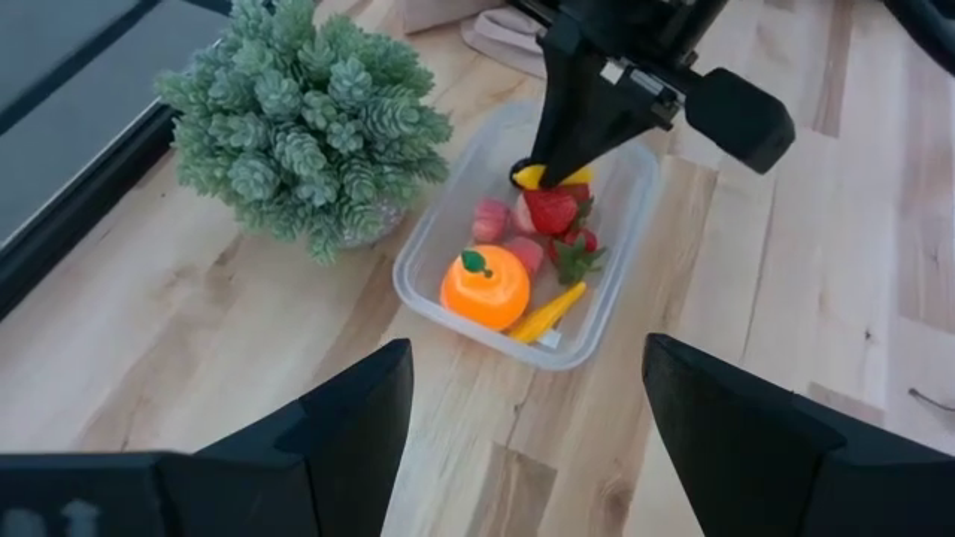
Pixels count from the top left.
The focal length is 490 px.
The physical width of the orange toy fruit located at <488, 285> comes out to 5.1 cm.
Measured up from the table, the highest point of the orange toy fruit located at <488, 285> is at 5.0 cm.
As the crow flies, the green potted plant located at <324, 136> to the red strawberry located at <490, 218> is 12.2 cm.
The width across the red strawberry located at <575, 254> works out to 3.2 cm.
